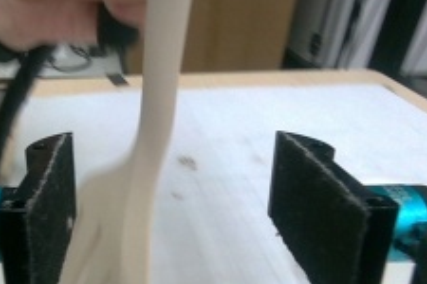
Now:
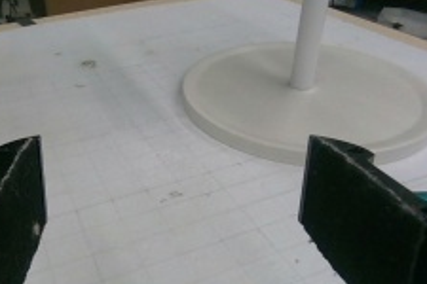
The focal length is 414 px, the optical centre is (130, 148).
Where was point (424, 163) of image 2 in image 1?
out of view
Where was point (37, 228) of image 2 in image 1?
on the gripper
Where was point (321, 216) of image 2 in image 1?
on the gripper
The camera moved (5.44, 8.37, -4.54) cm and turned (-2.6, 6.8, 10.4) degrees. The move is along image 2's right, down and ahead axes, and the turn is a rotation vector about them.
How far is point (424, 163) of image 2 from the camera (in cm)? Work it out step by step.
Same point in image 1: out of view, so can't triangulate
Depth ≈ 27.9 cm
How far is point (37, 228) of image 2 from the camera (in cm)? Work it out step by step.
Same point in image 1: it moves with the camera, so can't triangulate
Depth ≈ 10.2 cm
